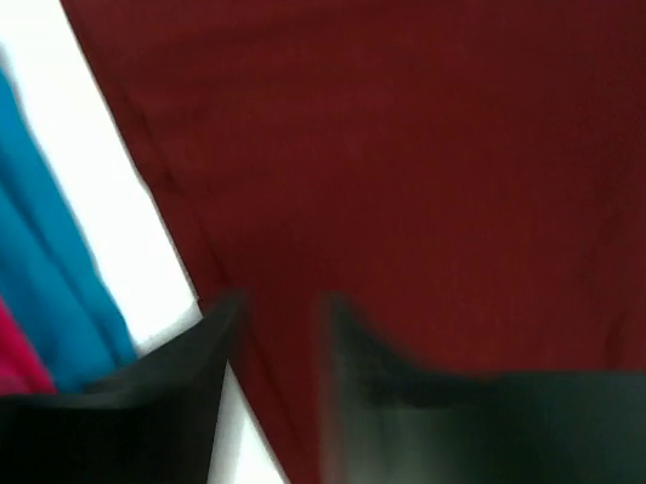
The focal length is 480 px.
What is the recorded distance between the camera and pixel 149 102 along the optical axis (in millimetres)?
234

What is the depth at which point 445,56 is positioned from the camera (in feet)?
0.880

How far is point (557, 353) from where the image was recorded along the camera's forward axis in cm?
27.2

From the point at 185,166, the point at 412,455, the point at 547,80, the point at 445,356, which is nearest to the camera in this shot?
the point at 412,455

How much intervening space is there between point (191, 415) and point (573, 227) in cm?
26.6

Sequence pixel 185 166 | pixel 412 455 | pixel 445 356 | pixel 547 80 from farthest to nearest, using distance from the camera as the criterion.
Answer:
pixel 547 80 → pixel 445 356 → pixel 185 166 → pixel 412 455

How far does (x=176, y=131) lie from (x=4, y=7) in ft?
0.358

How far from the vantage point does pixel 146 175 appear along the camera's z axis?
0.773ft

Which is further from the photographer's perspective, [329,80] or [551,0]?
[551,0]

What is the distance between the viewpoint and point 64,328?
0.207 metres

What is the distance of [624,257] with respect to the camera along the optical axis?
283 millimetres

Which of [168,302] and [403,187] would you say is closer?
[168,302]

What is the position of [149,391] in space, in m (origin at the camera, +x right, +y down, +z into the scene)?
(-0.026, 0.022, 0.069)

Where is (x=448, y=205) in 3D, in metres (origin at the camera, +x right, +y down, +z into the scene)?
(0.069, -0.020, 0.267)

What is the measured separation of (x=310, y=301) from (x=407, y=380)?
0.178 m

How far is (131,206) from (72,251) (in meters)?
0.036

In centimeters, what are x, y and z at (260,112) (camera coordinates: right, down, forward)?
(-3.2, -6.7, 24.4)

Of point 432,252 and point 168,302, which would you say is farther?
point 432,252

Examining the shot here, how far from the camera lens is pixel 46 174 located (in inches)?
8.92

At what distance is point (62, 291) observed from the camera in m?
0.212

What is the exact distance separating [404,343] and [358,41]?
16.5 cm

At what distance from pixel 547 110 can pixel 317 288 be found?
0.551ft

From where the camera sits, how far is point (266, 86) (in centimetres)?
24.5
